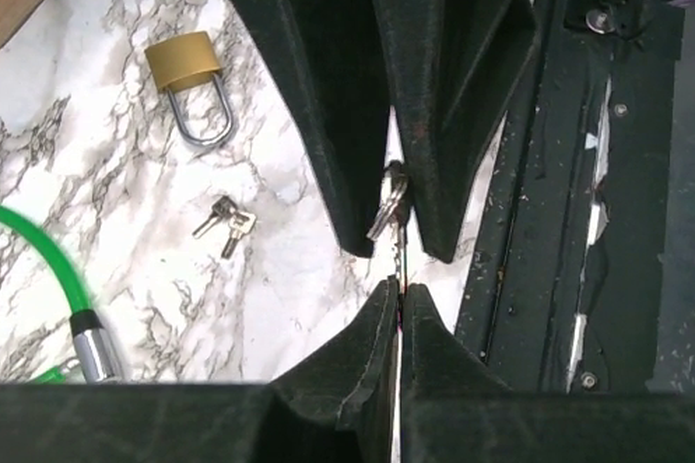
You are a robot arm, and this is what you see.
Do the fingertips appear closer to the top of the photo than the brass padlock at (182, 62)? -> no
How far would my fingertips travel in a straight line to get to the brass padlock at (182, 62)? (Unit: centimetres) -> 41.8cm
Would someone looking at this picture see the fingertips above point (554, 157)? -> no
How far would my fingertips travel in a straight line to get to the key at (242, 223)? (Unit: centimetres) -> 32.3cm
